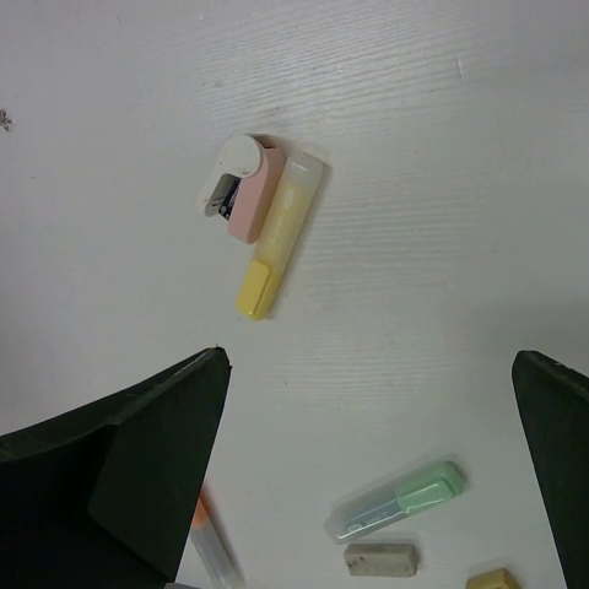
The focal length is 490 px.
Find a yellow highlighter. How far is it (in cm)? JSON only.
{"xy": [302, 174], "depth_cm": 29.3}
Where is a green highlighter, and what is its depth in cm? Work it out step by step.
Position in the image: (419, 491)
Opposite edges: (386, 485), (400, 518)
Span in pixels = √((400 − 386)² + (518 − 485)²) = 36 px
Actual span ≈ 2.3 cm
Distance from the camera = focal length × actual span ÷ span in pixels = 490 × 2.3 ÷ 36 = 31.3 cm
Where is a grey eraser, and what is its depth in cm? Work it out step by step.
Position in the image: (365, 558)
Opposite edges: (345, 560), (416, 560)
Span in pixels = 416 − 345 = 71 px
Actual span ≈ 5.5 cm
Distance from the camera = focal length × actual span ÷ span in pixels = 490 × 5.5 ÷ 71 = 38.0 cm
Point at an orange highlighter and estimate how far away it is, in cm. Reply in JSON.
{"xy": [206, 539], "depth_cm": 41.0}
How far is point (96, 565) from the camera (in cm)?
8.0
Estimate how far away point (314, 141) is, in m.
0.294
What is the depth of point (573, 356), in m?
0.279
